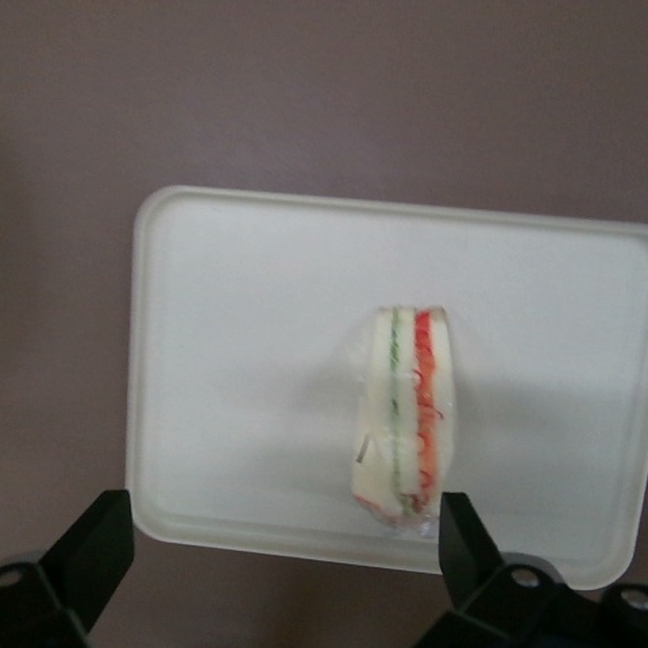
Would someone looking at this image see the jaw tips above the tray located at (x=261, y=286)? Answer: no
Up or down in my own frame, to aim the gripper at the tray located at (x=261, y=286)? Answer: up
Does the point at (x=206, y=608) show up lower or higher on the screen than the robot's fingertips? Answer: lower
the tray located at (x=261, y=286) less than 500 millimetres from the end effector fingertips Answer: yes
